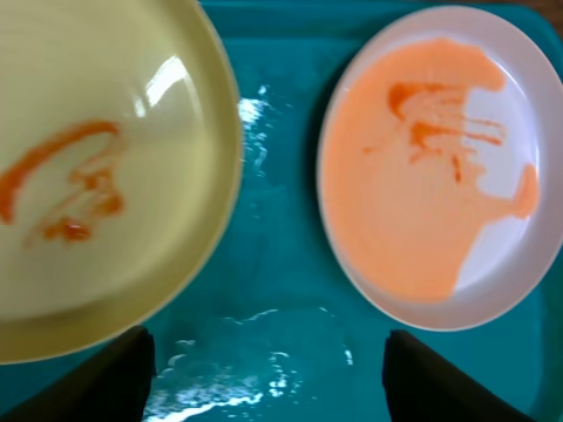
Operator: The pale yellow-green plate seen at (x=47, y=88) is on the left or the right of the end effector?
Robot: left
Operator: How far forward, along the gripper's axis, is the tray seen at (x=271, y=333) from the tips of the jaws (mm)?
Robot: 93 mm
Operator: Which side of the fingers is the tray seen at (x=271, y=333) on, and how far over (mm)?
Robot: 2 mm to the right
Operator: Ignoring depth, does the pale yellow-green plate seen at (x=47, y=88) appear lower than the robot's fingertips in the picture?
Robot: no
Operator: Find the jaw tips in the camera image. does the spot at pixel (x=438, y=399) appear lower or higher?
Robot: lower
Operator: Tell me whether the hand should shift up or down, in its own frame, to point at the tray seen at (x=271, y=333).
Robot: down
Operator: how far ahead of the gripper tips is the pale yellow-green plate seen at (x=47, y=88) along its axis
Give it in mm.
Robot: 98 mm
